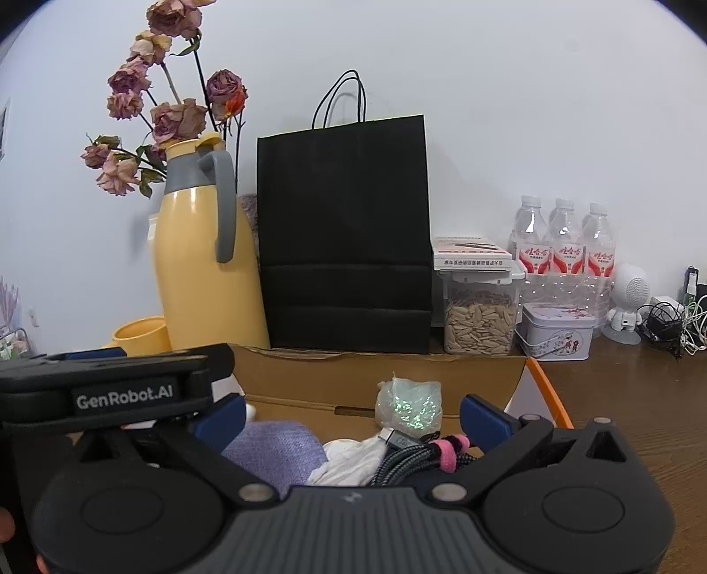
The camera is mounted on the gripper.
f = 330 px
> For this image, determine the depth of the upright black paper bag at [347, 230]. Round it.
44 centimeters
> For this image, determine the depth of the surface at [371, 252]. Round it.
44 centimeters
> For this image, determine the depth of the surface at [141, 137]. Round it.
57 centimeters
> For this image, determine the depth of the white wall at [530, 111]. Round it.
41 centimeters
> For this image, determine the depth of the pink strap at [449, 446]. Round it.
17 centimeters
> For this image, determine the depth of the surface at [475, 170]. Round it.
47 centimeters
